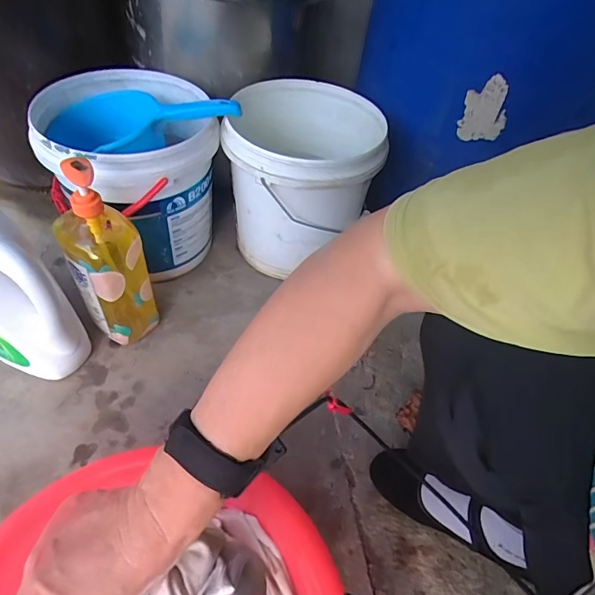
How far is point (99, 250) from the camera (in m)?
0.536
